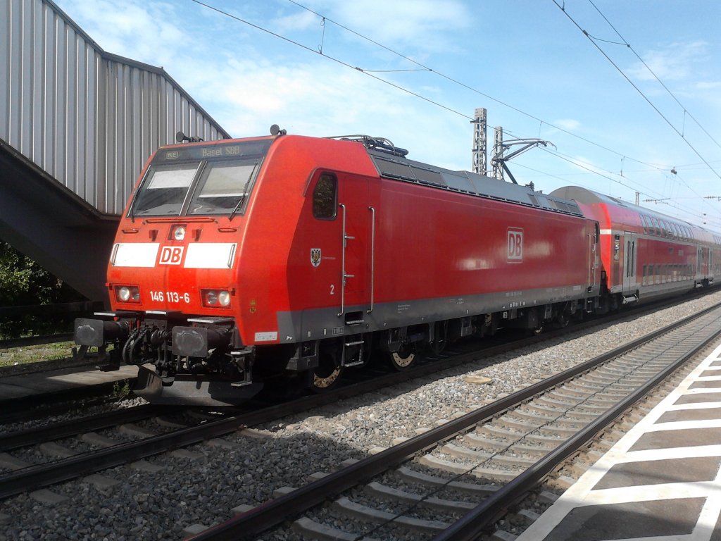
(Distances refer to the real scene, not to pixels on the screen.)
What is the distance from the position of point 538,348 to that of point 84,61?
11291 mm

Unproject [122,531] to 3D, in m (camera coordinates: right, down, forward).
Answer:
(-1.74, 1.90, 4.39)

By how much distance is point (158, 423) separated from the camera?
712cm

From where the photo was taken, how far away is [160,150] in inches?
327

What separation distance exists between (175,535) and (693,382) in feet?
29.4

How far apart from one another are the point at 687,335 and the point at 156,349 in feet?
46.8

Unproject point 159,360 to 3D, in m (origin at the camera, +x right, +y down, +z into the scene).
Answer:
(-2.35, 1.05, 7.05)

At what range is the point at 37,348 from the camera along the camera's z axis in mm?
11922

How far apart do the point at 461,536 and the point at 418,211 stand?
5905mm

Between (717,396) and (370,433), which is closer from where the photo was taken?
(370,433)

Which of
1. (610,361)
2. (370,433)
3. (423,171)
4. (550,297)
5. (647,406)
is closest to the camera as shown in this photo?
(370,433)

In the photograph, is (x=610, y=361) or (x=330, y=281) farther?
(x=610, y=361)

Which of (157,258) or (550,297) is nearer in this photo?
(157,258)

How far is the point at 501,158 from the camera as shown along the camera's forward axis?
24.1 meters

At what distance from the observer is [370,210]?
27.3 feet

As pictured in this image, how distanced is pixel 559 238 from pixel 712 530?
11.2 m

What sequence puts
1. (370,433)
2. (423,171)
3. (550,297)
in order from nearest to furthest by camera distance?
(370,433) → (423,171) → (550,297)

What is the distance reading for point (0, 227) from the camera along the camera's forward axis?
1142 cm

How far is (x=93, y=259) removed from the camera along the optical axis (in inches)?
510

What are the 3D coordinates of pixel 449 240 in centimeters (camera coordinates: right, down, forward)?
(152, -51, 1028)

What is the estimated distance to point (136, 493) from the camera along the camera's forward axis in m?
5.06

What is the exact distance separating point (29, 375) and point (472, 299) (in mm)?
7384

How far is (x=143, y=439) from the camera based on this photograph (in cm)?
632
